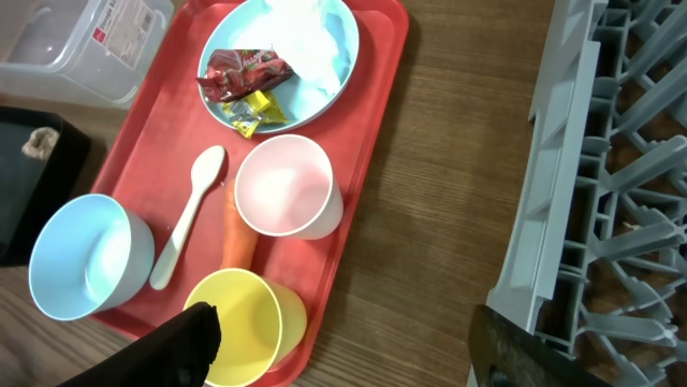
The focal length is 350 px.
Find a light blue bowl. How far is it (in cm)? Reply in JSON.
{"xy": [93, 248], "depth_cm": 37.9}
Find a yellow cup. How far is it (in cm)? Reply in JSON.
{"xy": [261, 310], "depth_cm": 29.7}
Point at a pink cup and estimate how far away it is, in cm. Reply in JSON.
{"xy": [290, 203], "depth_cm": 32.9}
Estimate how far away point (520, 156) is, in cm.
30.1
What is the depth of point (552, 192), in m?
0.198
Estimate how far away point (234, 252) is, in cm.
30.8
